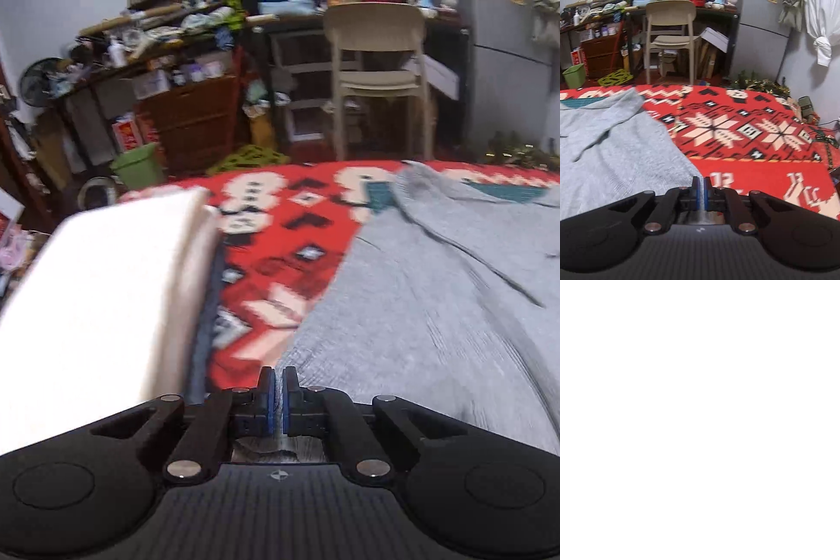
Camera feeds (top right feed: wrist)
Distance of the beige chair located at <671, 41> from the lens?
approx. 102.5 cm
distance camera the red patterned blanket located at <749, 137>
approx. 25.3 cm
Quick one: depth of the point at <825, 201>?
approx. 17.0 cm
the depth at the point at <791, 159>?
approx. 22.7 cm
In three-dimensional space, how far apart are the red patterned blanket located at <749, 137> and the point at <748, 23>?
approx. 131.3 cm
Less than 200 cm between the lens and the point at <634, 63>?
yes
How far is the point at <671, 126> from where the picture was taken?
approx. 25.8 cm
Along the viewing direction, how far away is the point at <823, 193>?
approx. 18.0 cm
